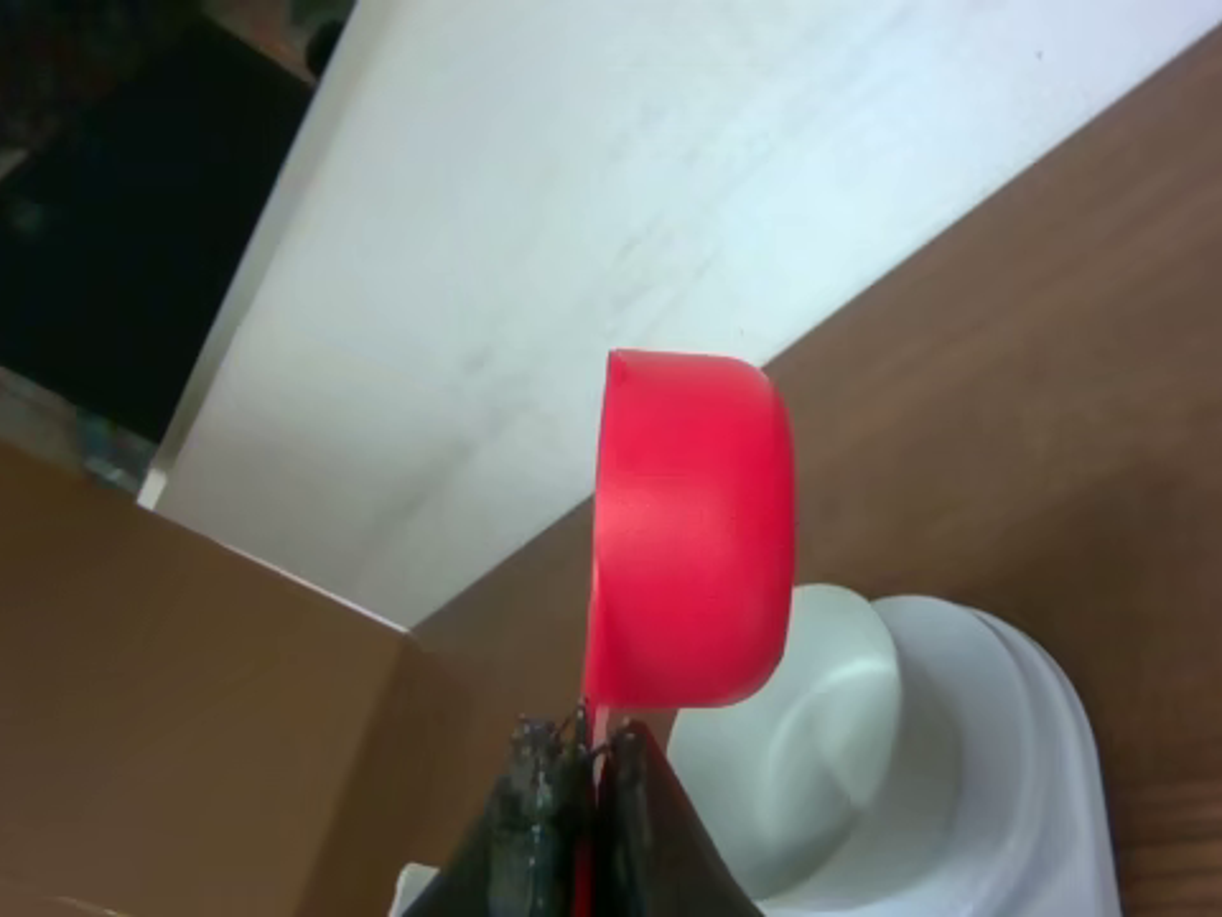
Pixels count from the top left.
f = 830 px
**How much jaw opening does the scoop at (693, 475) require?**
2.3 cm

